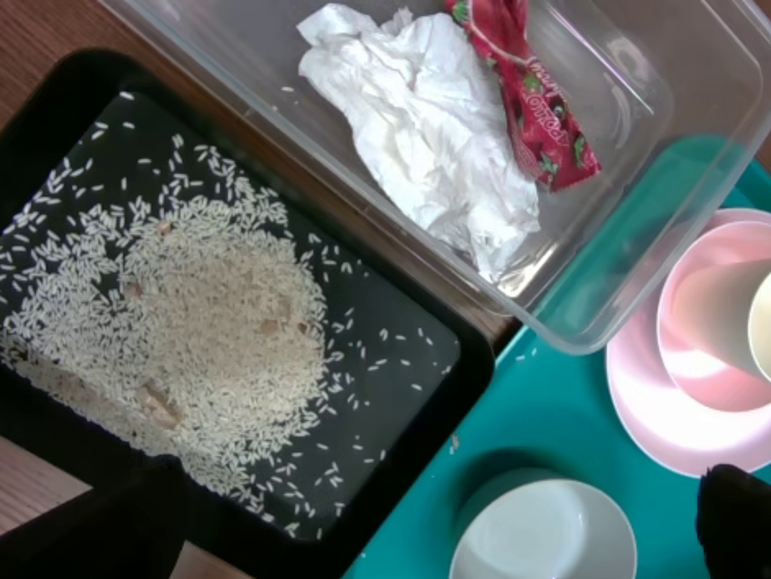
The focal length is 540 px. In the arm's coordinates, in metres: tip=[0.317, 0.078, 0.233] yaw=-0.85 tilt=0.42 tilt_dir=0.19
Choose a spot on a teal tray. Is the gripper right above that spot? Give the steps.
Teal tray: pixel (540, 420)
Spot straight below the gripper: (357, 314)
Error right in the image ≈ 0.121 m
Error up in the image ≈ -0.074 m
Image right, in the arm's axes = (cos(yaw), sin(yaw)) = (cos(-0.85), sin(-0.85)) = (0.660, -0.751)
Image up, in the arm's axes = (-sin(yaw), cos(yaw)) = (0.751, 0.660)
Move = error right · image right + error up · image up = 0.121 · (0.660, -0.751) + (-0.074) · (0.751, 0.660) = (0.024, -0.140) m
Goal = tip + move = (0.317, 0.078) + (0.024, -0.140) = (0.341, -0.062) m
Distance to move = √(0.024² + (-0.140)²) = 0.142 m
Lined up (within 0.02 m)? 0.142 ≥ 0.02, so no
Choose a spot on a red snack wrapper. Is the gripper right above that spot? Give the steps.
Red snack wrapper: pixel (555, 158)
Spot straight below the gripper: (357, 314)
Error right in the image ≈ 0.103 m
Error up in the image ≈ 0.091 m
Image right, in the arm's axes = (cos(yaw), sin(yaw)) = (cos(-0.85), sin(-0.85)) = (0.660, -0.751)
Image up, in the arm's axes = (-sin(yaw), cos(yaw)) = (0.751, 0.660)
Move = error right · image right + error up · image up = 0.103 · (0.660, -0.751) + 0.091 · (0.751, 0.660) = (0.136, -0.017) m
Goal = tip + move = (0.317, 0.078) + (0.136, -0.017) = (0.453, 0.061) m
Distance to move = √(0.136² + (-0.017)²) = 0.137 m
Lined up (within 0.02 m)? 0.137 ≥ 0.02, so no
